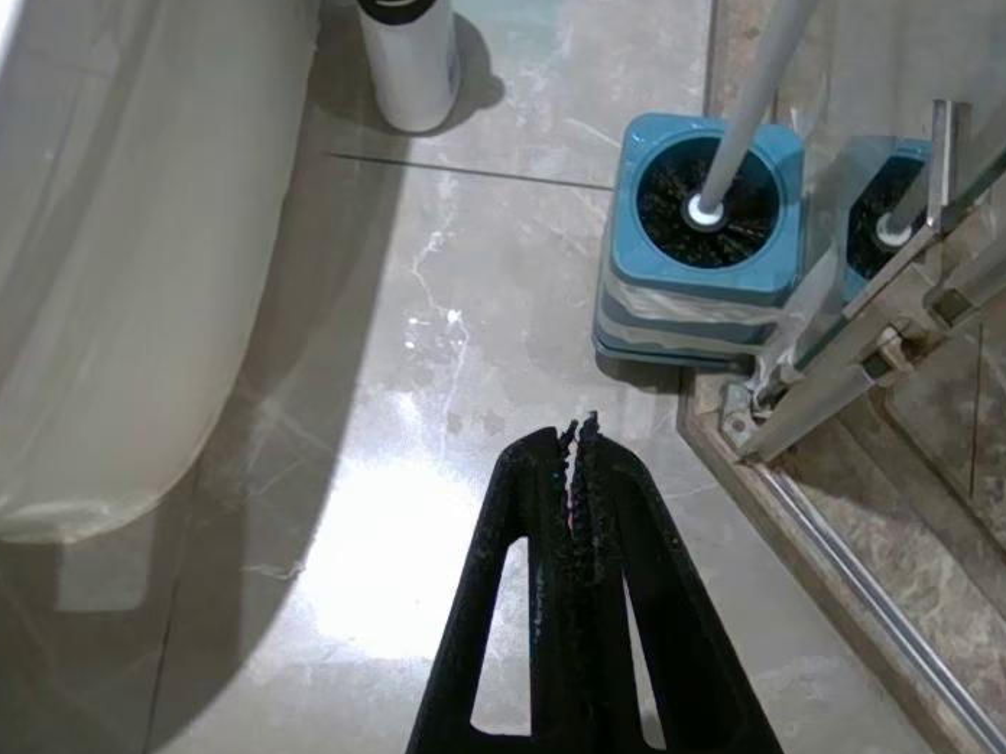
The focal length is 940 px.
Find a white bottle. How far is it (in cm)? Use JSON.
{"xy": [409, 52], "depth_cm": 60.3}
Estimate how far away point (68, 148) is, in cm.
33.1
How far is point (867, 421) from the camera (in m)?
0.63
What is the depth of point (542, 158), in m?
0.70
